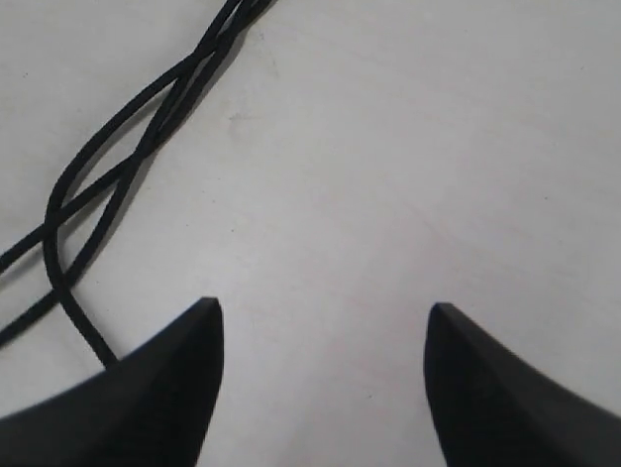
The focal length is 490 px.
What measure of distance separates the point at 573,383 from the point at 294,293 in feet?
0.478

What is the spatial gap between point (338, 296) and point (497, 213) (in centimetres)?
10.0

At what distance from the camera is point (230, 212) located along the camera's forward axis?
0.267m

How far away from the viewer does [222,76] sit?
28.9cm

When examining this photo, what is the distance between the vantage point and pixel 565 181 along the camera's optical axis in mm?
276

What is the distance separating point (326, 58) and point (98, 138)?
0.140 m

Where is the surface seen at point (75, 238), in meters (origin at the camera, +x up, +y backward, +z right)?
(-0.002, -0.262, -0.125)

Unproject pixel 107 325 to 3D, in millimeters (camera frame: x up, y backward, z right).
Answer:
(-46, -251, -102)

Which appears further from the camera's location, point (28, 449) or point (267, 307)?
point (267, 307)

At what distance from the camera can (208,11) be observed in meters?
0.300

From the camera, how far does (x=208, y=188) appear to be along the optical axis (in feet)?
0.888

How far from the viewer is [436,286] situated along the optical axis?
259 millimetres

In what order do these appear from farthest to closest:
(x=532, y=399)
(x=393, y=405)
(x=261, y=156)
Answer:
(x=261, y=156) > (x=393, y=405) > (x=532, y=399)

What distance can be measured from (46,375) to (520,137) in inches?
11.12

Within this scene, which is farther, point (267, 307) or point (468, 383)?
point (267, 307)

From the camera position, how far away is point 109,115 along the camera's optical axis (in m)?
0.280

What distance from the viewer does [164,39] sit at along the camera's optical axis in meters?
0.295

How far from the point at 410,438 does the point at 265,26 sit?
0.246 meters

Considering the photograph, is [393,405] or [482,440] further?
[393,405]

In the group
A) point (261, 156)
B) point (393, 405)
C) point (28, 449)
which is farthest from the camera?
point (261, 156)

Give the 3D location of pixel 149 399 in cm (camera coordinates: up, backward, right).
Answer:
(-2.4, -7.3, -2.4)

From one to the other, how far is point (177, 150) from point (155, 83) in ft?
0.133

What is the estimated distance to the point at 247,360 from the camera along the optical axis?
0.247 m
